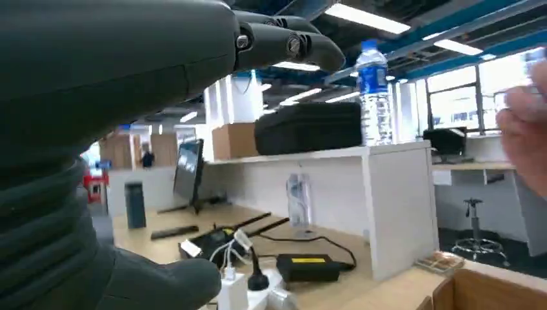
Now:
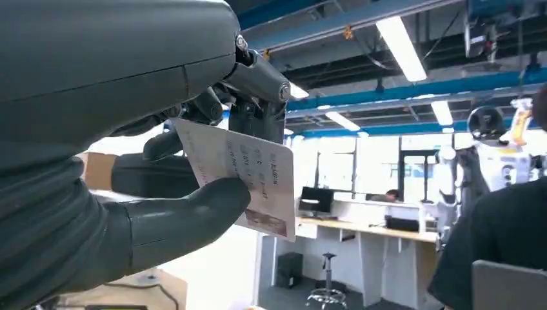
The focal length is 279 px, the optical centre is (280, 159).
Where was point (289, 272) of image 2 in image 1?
hidden
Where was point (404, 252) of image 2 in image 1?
out of view
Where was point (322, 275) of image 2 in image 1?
[464, 224]
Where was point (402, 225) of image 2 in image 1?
out of view
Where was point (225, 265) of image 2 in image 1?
[401, 208]
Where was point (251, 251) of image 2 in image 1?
[424, 191]
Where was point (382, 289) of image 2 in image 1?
out of view
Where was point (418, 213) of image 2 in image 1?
out of view
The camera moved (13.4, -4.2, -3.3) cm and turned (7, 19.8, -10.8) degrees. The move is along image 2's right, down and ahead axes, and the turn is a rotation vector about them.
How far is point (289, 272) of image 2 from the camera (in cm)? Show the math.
In image 1: hidden, so can't triangulate
Depth by eye ~ 251.2 cm
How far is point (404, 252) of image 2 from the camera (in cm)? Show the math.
In image 1: out of view, so can't triangulate
Depth by eye ~ 213.8 cm
